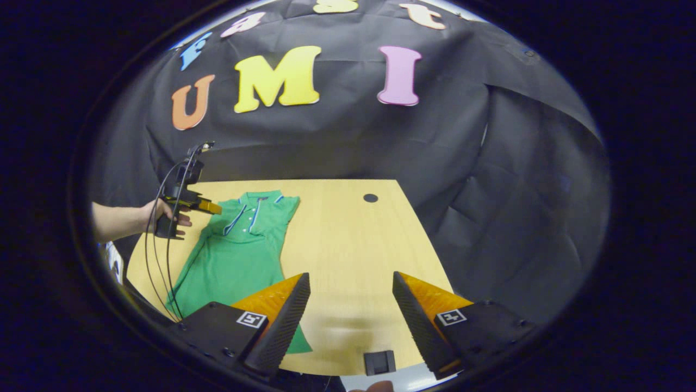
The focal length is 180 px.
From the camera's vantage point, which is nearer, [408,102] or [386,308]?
[386,308]

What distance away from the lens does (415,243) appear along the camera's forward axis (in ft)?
1.459

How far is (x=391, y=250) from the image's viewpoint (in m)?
0.426

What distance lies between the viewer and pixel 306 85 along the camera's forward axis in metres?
0.476

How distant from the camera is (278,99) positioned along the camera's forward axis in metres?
0.500

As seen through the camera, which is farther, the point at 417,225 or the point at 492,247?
the point at 492,247

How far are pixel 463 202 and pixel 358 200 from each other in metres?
0.575

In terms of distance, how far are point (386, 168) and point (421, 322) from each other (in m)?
0.696

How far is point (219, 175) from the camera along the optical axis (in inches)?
26.44

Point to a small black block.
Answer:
(379,362)

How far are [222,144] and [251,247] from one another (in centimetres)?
54.3

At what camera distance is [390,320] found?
0.846 ft

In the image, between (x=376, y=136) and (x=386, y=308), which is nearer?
(x=386, y=308)

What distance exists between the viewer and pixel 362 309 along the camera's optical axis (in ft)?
0.934

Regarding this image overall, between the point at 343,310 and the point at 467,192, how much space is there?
0.810 metres

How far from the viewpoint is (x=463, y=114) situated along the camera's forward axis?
526 mm

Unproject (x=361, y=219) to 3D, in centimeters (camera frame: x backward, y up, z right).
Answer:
(-53.1, -6.4, 3.8)

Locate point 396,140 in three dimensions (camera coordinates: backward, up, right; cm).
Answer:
(-62.9, 27.0, 18.7)
